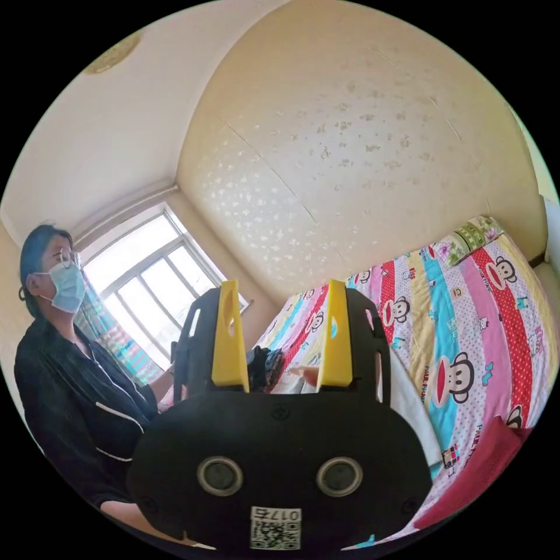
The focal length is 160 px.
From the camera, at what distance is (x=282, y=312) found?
171.7cm

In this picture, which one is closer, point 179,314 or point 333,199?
point 333,199

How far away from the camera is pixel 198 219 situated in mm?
1870

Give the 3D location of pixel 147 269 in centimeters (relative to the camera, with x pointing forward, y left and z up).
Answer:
(154.8, 156.4, 17.6)

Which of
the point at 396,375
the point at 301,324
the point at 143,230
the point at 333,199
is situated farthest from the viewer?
the point at 143,230

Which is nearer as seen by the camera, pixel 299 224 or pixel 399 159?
pixel 399 159

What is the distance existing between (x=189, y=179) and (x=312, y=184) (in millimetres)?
1572

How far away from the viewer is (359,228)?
1.025 meters

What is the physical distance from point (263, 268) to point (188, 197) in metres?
1.426

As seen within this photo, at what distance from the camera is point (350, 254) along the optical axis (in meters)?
1.184

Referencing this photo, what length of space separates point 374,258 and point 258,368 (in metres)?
1.113

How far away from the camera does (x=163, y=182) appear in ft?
5.238

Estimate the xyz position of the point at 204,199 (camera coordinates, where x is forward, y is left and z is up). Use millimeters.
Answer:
(1669, 903, 1012)

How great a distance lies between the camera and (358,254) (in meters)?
1.147

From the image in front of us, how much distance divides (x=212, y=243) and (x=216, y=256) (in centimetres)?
18.8

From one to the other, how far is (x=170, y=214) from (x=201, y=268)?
0.872 m

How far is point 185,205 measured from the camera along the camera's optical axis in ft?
5.902

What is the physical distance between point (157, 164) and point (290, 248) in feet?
6.229

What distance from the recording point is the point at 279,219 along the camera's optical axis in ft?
4.402

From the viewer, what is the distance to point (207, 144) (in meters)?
1.156

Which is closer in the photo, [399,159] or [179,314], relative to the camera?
[399,159]

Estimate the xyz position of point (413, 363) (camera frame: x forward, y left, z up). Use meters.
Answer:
(0.433, -0.488, -0.289)

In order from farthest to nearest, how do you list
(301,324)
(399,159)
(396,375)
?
(301,324) → (399,159) → (396,375)
